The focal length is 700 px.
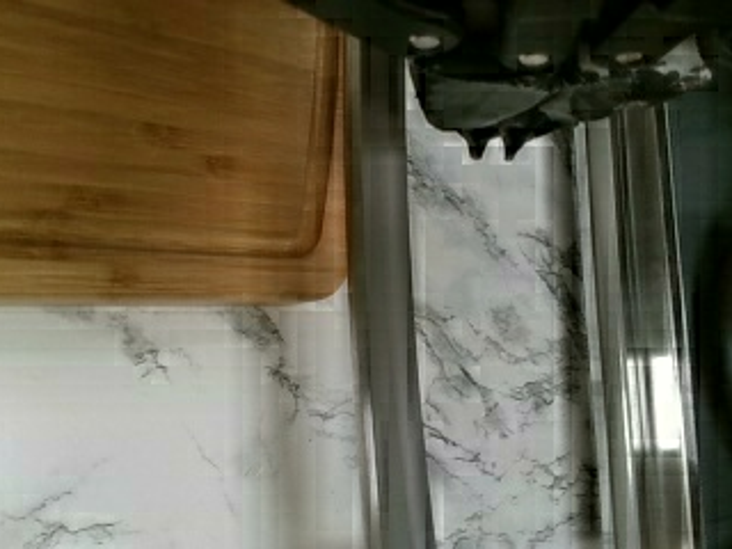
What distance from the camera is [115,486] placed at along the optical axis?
219 millimetres

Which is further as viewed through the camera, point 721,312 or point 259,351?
point 721,312

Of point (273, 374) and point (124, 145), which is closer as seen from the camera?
point (124, 145)

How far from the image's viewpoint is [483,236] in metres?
0.32

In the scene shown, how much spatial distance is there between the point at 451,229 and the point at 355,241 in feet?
0.44

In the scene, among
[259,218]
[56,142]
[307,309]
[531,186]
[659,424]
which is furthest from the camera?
[531,186]

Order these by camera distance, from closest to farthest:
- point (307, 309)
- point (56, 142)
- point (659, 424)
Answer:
point (56, 142)
point (307, 309)
point (659, 424)

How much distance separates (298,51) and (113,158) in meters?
0.08

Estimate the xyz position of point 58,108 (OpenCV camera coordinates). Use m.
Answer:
(-0.088, -0.047, 0.202)

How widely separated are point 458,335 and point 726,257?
0.488 feet

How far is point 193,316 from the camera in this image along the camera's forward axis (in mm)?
238

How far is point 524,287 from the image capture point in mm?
330

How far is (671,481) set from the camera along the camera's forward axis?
0.30m

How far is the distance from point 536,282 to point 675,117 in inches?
4.42

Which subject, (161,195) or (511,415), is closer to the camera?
(161,195)

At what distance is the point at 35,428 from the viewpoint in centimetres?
20.8

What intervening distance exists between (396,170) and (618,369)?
187 mm

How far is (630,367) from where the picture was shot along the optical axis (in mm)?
316

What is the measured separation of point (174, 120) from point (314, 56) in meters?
0.06

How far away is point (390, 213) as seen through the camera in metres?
0.18

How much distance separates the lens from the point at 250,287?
9.07 inches

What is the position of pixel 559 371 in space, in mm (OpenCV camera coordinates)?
(92, 46, 336)

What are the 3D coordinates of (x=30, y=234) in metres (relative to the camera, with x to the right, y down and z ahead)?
(-0.092, -0.011, 0.195)
